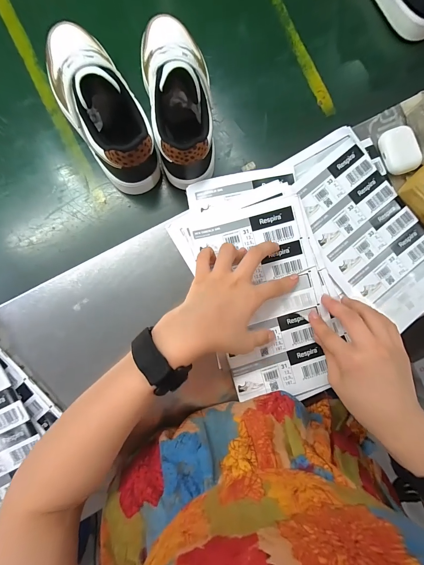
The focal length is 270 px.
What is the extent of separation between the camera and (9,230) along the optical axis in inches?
13.73

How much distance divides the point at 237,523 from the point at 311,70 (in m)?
0.538

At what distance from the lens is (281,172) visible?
34.5 centimetres

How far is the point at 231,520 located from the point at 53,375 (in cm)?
24.3

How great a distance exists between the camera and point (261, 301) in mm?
295

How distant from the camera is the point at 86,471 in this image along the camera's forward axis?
0.226 metres

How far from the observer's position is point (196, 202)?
34.3cm

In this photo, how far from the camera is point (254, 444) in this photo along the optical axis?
0.268 meters

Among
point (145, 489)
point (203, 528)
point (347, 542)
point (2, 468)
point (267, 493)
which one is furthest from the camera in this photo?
point (2, 468)

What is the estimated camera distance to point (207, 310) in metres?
0.255

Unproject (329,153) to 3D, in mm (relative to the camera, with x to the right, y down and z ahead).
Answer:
(153, -167, 352)

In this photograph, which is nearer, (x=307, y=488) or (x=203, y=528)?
(x=203, y=528)

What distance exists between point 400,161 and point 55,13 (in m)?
0.502

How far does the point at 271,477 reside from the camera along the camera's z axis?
23.8cm

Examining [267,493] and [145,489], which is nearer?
[267,493]

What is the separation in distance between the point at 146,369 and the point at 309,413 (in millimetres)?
233

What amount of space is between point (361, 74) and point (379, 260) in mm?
295

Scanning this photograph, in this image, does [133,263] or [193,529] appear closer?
[193,529]

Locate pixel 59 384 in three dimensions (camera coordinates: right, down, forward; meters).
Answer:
(-0.179, 0.120, 0.319)

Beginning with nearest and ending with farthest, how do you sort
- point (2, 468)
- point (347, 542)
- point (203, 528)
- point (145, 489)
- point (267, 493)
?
point (347, 542) < point (203, 528) < point (267, 493) < point (145, 489) < point (2, 468)

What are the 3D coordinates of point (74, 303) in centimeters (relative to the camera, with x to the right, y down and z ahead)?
(-16.6, 2.6, 32.6)

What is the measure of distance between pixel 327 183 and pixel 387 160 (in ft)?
0.297

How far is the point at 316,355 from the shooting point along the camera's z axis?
33.8 cm
